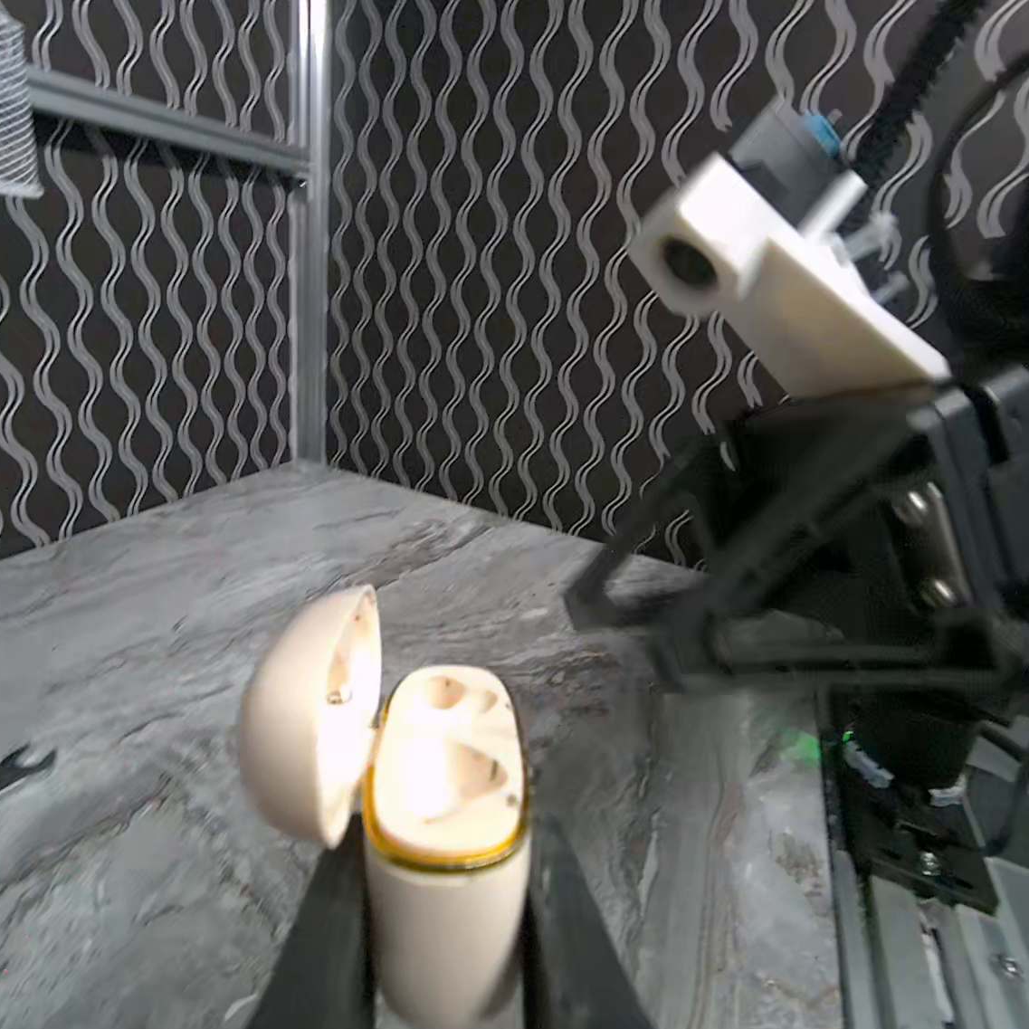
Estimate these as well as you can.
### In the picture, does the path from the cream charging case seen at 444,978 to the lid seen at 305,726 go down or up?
up

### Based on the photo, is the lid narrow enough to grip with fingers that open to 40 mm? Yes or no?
Yes.

